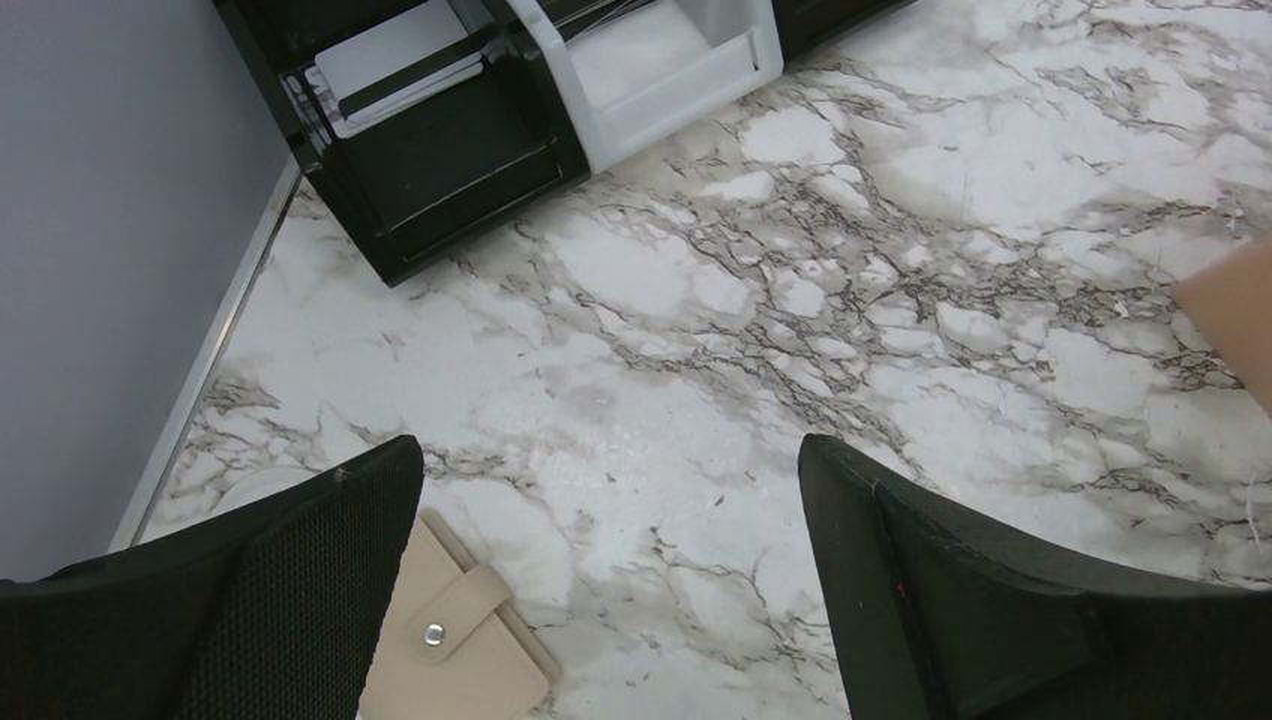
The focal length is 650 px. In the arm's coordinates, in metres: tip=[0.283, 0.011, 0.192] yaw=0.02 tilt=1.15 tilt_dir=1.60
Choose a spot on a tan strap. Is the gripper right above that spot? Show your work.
Tan strap: at (447, 618)
Spot straight below the gripper: (628, 506)
Error right in the picture ~ -0.081 m
Error up in the picture ~ -0.051 m
Picture right, in the arm's axes = (cos(yaw), sin(yaw)) = (cos(0.02), sin(0.02)) = (1.000, 0.020)
Picture up, in the arm's axes = (-sin(yaw), cos(yaw)) = (-0.020, 1.000)
Move = error right * picture right + error up * picture up = -0.081 * (1.000, 0.020) + (-0.051) * (-0.020, 1.000) = (-0.080, -0.053) m
Target = tip + move = (0.283, 0.011) + (-0.080, -0.053) = (0.203, -0.042) m
Distance to move = sqrt((-0.080)**2 + (-0.053)**2) = 0.096 m
Lined up (within 0.02 m)? 0.096 >= 0.02, so no
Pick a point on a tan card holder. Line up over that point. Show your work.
Tan card holder: at (465, 666)
Spot straight below the gripper: (628, 506)
Error right in the picture ~ -0.072 m
Error up in the picture ~ -0.072 m
Picture right, in the arm's axes = (cos(yaw), sin(yaw)) = (cos(0.02), sin(0.02)) = (1.000, 0.020)
Picture up, in the arm's axes = (-sin(yaw), cos(yaw)) = (-0.020, 1.000)
Move = error right * picture right + error up * picture up = -0.072 * (1.000, 0.020) + (-0.072) * (-0.020, 1.000) = (-0.071, -0.073) m
Target = tip + move = (0.283, 0.011) + (-0.071, -0.073) = (0.212, -0.062) m
Distance to move = sqrt((-0.071)**2 + (-0.073)**2) = 0.102 m
Lined up before moving (within 0.02 m)? 0.102 >= 0.02, so no
